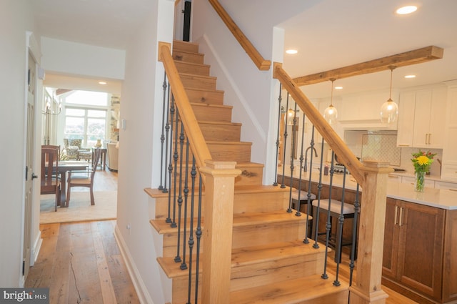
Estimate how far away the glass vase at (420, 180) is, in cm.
326.6
